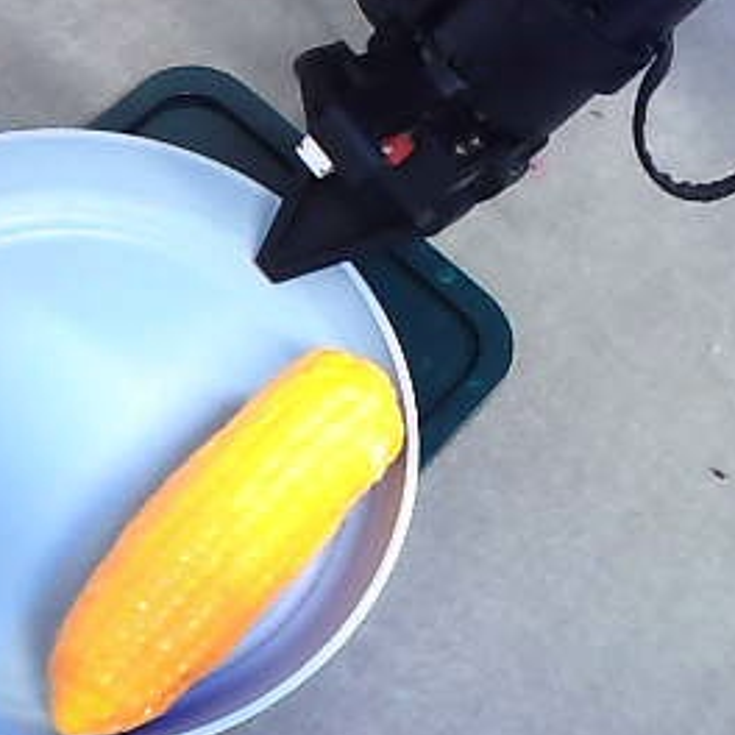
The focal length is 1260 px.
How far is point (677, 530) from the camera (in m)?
0.434
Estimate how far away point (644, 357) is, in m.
0.456
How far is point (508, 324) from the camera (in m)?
0.442
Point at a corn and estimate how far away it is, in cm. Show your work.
Location: (257, 499)
Edge pixels: (56, 725), (376, 365)
Apparent span = sqrt((376 - 56)^2 + (725 - 365)^2) = 482 px
Actual span ≈ 13.9 cm
Depth = focal length * actual span / apparent span = 1260 * 13.9 / 482 = 36.3 cm
